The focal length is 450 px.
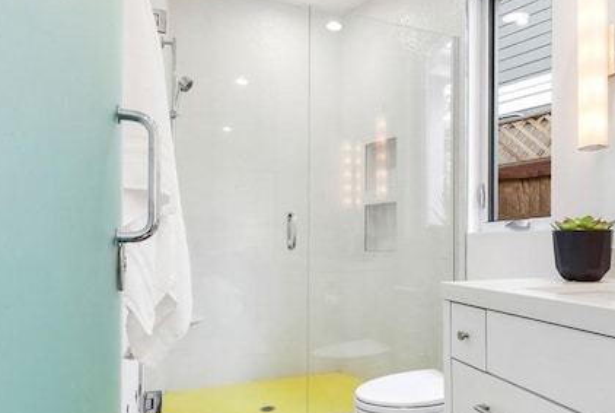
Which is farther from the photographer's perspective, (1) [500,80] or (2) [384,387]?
(1) [500,80]

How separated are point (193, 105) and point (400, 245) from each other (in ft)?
4.45

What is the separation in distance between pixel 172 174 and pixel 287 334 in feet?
5.67

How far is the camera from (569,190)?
5.11 ft

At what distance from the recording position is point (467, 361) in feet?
3.87

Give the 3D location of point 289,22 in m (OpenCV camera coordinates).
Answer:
(-0.09, -1.04, 2.66)

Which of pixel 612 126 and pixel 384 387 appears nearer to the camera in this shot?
pixel 612 126

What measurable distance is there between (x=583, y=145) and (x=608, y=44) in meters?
0.34

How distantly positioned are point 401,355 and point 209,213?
133cm

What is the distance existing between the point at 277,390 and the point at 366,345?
0.56 m

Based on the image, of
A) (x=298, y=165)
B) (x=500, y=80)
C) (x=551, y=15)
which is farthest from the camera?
(x=298, y=165)

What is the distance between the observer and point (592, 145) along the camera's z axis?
4.60 ft

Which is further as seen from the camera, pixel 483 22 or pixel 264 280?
pixel 264 280

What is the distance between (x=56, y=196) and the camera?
0.62 meters

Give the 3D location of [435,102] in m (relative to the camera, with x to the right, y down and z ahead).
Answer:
(0.69, -0.55, 2.37)

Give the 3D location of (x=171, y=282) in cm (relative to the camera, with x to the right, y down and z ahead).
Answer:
(-33, 19, 115)

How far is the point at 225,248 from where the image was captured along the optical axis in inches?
102

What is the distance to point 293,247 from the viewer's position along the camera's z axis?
2.57m

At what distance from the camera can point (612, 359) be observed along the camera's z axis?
75cm

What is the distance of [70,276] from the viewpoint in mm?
669

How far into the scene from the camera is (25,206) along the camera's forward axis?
528 millimetres

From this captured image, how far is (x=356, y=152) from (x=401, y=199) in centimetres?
40

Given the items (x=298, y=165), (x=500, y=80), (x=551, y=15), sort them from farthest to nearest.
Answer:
(x=298, y=165) → (x=500, y=80) → (x=551, y=15)
